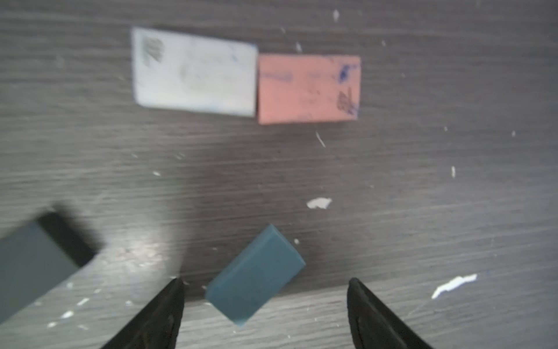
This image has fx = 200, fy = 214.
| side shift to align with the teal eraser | left: 0.008 m |
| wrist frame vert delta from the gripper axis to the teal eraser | up: 0.009 m |
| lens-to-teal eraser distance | 0.091 m |
